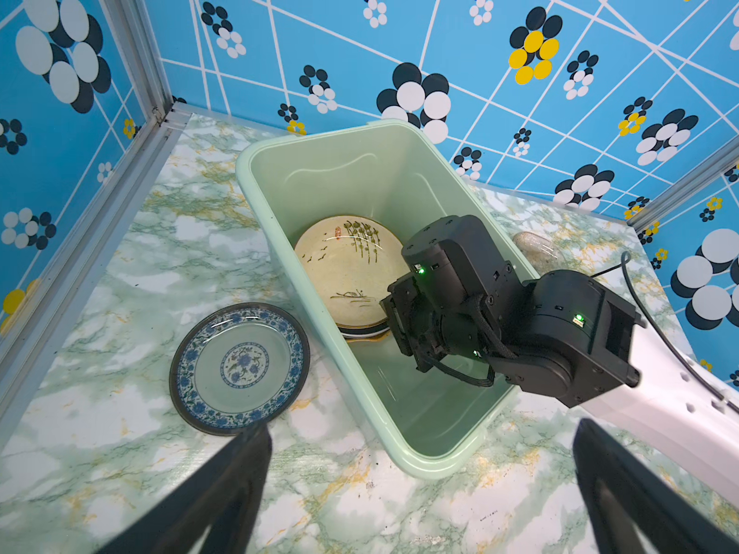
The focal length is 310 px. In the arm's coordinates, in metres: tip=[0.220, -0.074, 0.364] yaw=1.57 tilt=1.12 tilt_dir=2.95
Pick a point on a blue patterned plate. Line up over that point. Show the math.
Blue patterned plate: pixel (241, 367)
Where the gripper would land: (309, 479)
Offset right in the image ≈ -0.104 m
Offset up in the image ≈ 0.111 m
Image right, in the arm's axes = (cos(yaw), sin(yaw)) = (cos(1.57), sin(1.57)) = (0.001, 1.000)
Image up, in the arm's axes = (-sin(yaw), cos(yaw)) = (-1.000, 0.001)
Move = offset right · image right + offset up · image up = -0.104 · (0.001, 1.000) + 0.111 · (-1.000, 0.001) = (-0.111, -0.104) m
Target = tip + move = (0.220, -0.074) + (-0.111, -0.104) = (0.109, -0.178) m
Length of the move = √((-0.111)² + (-0.104)²) = 0.152 m
Lined up already (within 0.02 m)? 0.152 ≥ 0.02, so no
